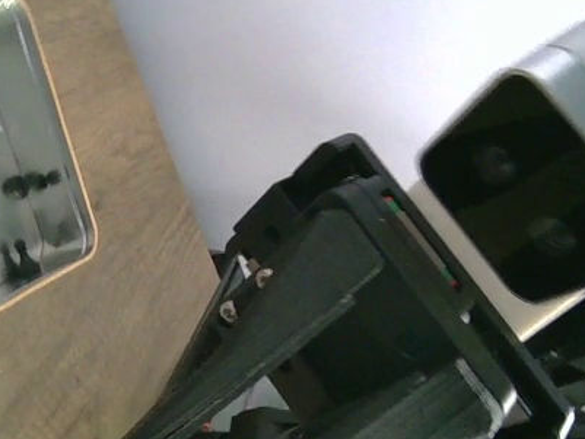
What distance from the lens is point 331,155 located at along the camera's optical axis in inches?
6.36

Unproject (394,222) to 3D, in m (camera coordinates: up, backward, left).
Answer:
(-0.001, -0.153, -0.026)

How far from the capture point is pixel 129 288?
52.8cm

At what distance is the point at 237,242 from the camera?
0.191m

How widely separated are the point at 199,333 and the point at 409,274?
63 mm

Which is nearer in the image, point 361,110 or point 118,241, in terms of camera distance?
point 118,241

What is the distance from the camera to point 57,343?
16.67 inches

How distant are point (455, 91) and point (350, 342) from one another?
20.42 inches

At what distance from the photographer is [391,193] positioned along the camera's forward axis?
0.161m

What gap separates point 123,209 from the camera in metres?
0.539

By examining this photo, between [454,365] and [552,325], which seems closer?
[454,365]

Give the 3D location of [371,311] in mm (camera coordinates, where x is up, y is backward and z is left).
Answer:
(-24, -150, -20)

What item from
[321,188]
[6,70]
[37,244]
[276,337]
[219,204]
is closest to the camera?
[276,337]

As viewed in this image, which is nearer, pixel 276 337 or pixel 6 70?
pixel 276 337

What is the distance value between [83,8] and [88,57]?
1.91 inches

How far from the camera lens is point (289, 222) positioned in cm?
17.4

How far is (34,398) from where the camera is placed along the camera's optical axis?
39.0 centimetres

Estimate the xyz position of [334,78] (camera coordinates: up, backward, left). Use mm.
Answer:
(151, -638, -44)

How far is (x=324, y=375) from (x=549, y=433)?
0.061 m

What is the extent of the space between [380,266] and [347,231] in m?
0.012

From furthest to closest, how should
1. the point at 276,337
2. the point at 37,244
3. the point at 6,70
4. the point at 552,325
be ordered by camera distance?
the point at 37,244 → the point at 6,70 → the point at 552,325 → the point at 276,337

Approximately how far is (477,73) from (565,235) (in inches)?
21.22

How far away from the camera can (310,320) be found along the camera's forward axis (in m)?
0.129
